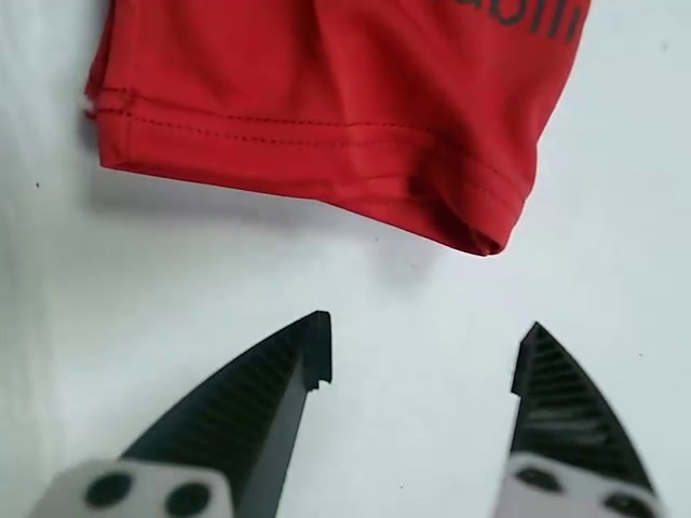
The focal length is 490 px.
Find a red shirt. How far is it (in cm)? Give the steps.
Location: (324, 76)
Edge pixels: (96, 127), (544, 127)
Size in the image = 544 - 96 = 448 px
Real size ≈ 13.1 cm
Depth = focal length * real size / size in the image = 490 * 13.1 / 448 = 14.3 cm
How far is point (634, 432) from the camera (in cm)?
23.0
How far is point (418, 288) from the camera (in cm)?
18.7
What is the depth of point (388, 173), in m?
0.153
